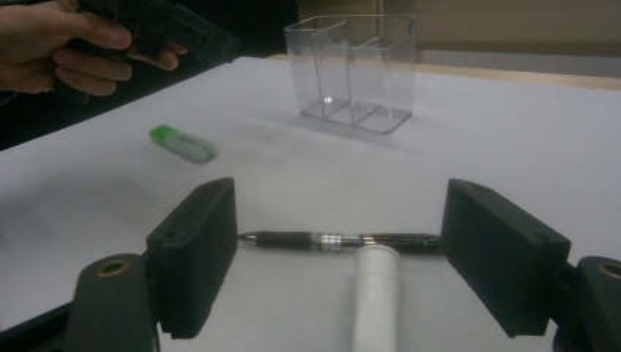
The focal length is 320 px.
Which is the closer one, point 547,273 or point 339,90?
point 547,273

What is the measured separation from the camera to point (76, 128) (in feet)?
1.57

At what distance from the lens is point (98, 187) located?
0.33 m

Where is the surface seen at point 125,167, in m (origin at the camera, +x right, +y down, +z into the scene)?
(-0.206, -0.009, 0.354)

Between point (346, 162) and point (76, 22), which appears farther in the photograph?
point (346, 162)

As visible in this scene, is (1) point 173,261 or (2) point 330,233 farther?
(2) point 330,233

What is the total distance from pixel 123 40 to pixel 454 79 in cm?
37.9

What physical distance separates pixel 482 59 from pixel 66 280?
1.83 metres

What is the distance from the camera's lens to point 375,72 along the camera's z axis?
29.5 cm

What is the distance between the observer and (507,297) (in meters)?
0.07

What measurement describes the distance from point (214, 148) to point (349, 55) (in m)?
0.17

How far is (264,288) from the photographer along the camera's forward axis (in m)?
0.20

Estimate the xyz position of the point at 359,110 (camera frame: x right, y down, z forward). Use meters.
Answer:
(0.052, -0.068, 0.332)

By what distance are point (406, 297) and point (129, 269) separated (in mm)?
155

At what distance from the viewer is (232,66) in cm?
63.1

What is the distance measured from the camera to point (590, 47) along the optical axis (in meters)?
1.33

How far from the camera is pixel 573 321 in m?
0.06

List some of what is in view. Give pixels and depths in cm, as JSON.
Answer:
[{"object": "white tube", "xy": [375, 292], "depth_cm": 15.6}]
